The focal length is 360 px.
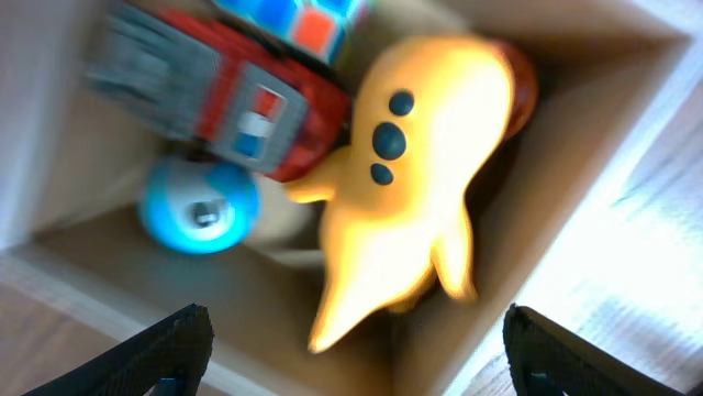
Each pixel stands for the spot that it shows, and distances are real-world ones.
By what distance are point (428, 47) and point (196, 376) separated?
13.0cm

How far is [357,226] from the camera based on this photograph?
151 millimetres

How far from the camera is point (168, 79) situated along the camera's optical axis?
0.140 meters

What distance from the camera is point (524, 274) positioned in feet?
0.437

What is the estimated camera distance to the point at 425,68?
13.0 cm

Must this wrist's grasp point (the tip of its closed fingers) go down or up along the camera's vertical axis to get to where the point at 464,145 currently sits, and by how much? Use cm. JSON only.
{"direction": "up", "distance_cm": 5.3}

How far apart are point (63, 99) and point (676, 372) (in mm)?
376

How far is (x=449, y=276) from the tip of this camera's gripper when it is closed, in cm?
7.1

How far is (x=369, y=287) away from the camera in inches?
6.24

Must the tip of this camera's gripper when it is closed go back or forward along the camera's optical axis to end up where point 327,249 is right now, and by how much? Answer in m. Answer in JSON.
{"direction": "forward", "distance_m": 0.068}

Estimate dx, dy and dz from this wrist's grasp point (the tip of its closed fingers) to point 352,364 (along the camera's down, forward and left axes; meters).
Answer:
(0.054, 0.092, 0.000)

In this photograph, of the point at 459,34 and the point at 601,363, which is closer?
the point at 601,363

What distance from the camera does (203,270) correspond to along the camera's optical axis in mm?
189

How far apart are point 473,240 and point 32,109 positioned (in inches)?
7.76

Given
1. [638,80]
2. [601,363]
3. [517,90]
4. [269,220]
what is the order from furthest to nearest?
1. [269,220]
2. [517,90]
3. [638,80]
4. [601,363]

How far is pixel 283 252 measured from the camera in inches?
9.26

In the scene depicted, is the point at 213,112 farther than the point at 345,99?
No

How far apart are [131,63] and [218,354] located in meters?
0.122

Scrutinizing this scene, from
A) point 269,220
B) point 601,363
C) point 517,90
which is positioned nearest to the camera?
point 601,363

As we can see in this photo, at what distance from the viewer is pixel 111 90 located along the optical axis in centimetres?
13.8

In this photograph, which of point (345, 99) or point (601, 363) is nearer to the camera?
point (601, 363)

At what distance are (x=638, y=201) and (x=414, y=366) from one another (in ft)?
0.542

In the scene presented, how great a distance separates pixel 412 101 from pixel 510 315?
78mm

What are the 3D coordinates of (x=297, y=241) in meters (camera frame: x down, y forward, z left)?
(0.028, 0.233, 0.037)

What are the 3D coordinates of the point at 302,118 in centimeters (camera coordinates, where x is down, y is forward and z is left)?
(-3.5, 15.6, 2.2)

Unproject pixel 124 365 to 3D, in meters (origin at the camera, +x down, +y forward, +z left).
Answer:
(0.030, 0.062, 0.041)

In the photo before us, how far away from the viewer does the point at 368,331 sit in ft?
0.722
